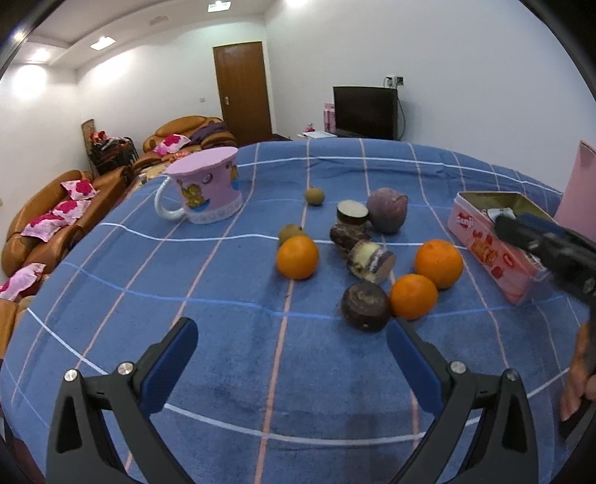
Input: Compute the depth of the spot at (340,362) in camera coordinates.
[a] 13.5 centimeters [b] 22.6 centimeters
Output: a
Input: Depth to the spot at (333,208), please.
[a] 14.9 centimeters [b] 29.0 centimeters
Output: b
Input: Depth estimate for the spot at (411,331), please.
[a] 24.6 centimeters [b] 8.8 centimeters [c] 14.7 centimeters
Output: b
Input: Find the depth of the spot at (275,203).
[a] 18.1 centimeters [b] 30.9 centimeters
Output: b
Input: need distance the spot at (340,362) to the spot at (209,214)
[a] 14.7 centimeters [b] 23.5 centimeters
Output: b
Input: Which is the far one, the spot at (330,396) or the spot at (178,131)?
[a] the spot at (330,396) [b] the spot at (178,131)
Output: b
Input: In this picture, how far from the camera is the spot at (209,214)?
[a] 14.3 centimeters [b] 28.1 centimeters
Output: b
